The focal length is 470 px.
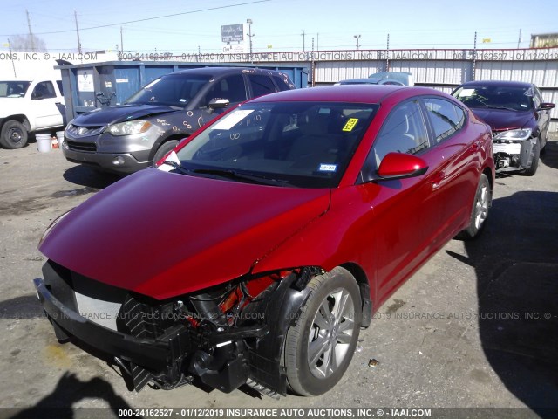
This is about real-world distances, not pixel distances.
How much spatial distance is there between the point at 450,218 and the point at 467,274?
0.64 m

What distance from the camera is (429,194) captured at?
358cm

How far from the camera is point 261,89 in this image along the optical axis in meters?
8.26

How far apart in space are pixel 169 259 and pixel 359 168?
1342mm

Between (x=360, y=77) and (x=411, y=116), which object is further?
(x=360, y=77)

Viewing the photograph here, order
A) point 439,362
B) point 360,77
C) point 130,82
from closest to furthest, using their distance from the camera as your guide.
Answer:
1. point 439,362
2. point 130,82
3. point 360,77

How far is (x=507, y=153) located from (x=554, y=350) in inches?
205

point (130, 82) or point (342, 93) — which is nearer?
point (342, 93)

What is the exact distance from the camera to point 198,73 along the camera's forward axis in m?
7.79

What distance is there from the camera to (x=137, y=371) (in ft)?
7.63

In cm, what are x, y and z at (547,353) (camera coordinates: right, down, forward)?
(179, 96, 316)

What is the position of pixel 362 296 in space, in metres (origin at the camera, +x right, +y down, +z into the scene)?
(0.53, 0.55, 2.99)

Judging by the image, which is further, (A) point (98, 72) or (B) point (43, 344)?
(A) point (98, 72)

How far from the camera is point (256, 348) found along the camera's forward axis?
2.31 meters

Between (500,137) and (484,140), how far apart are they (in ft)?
10.2

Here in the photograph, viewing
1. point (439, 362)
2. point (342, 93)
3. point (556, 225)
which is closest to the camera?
point (439, 362)

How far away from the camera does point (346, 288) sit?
272cm

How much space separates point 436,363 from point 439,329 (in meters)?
0.46

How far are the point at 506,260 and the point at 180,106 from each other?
16.6 ft

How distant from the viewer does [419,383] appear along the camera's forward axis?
285 centimetres

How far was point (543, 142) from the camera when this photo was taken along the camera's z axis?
10.1 meters

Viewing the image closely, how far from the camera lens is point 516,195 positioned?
23.5ft

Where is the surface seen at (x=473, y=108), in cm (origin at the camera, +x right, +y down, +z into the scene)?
(357, -185, 868)
